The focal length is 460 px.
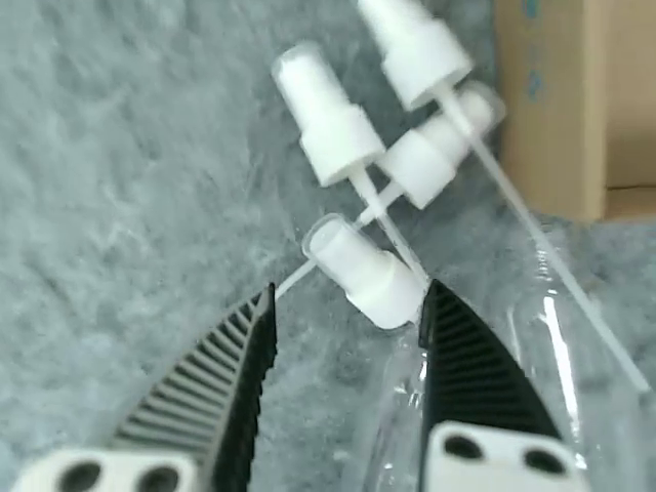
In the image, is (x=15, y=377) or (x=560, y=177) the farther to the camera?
(x=15, y=377)

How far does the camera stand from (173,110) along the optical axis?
164 mm

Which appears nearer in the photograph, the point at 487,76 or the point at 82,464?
the point at 82,464

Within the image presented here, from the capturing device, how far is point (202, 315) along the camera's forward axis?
7.26 inches

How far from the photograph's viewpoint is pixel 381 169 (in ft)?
0.528

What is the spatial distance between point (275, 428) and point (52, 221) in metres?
0.118

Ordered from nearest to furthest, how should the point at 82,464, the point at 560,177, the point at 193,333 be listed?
the point at 82,464
the point at 560,177
the point at 193,333

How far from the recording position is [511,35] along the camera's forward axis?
0.151 metres

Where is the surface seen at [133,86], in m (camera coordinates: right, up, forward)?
(-0.067, 0.057, 0.162)

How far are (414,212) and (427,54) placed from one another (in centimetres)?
5.6

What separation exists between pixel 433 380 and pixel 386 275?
0.219ft

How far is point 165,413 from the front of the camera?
3.42 inches

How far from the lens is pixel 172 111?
164 mm

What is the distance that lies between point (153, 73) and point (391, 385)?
0.147 m

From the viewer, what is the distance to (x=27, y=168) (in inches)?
6.61

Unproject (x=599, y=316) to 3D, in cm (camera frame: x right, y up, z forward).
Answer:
(10.8, -2.6, 18.4)

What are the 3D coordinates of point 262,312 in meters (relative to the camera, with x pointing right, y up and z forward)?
(-0.017, -0.016, 0.119)

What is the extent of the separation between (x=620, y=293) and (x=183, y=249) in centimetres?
17.2

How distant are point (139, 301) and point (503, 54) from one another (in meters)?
0.161

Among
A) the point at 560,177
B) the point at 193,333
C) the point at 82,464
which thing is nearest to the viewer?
the point at 82,464

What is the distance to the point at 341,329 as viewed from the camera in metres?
0.184

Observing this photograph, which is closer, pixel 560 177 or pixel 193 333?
pixel 560 177

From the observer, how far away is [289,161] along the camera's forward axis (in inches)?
6.65
